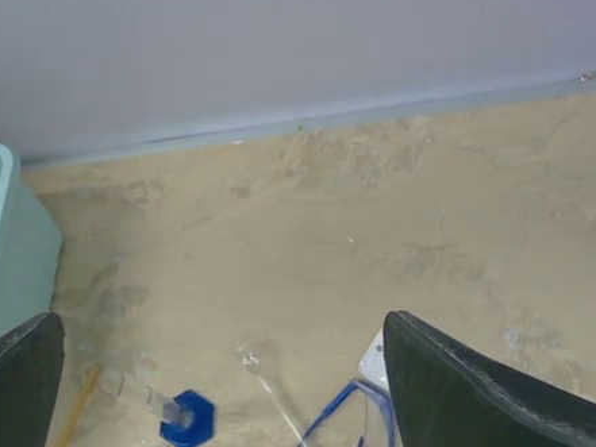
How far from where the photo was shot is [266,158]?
668 mm

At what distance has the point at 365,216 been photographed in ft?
2.010

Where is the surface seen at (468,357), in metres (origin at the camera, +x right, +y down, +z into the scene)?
(0.031, 0.025, 0.112)

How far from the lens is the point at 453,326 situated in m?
0.545

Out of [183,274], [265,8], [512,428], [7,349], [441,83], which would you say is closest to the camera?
[512,428]

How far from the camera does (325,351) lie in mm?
551

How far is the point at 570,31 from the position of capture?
2.006 ft

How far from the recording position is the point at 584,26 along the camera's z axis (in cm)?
60.6

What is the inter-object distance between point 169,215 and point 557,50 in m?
0.435

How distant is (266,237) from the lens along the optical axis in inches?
24.36

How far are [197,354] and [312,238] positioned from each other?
6.53 inches

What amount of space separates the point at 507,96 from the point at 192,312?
40.1cm

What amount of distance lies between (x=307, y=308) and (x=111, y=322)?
0.685 ft

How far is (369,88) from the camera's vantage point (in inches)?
25.99

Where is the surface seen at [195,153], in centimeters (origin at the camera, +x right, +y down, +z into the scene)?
(-12.2, -8.2, 68.8)

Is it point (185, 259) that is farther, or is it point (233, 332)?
point (185, 259)

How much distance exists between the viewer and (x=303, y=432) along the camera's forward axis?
517 millimetres

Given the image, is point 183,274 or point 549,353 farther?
point 183,274

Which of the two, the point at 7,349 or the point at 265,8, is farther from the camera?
the point at 265,8

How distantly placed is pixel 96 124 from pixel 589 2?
517 millimetres

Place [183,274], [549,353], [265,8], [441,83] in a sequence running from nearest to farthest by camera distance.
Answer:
1. [549,353]
2. [265,8]
3. [183,274]
4. [441,83]

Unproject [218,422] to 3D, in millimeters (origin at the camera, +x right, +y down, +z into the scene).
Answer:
(-75, 186, 533)

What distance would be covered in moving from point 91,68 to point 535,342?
50.1 cm
